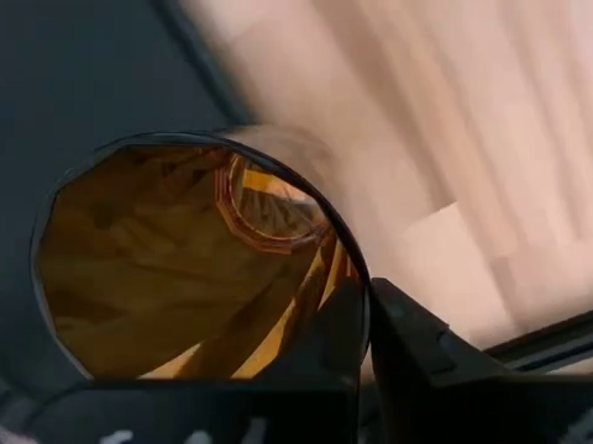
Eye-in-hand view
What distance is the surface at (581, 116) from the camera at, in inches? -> around 8.6 inches
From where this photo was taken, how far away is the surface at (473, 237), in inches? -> around 10.0 inches
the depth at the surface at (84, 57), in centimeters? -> around 25.2 centimeters
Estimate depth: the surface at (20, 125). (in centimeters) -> around 27.5 centimeters
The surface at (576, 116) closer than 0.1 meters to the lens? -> no
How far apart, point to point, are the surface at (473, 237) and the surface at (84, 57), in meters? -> around 0.269 meters
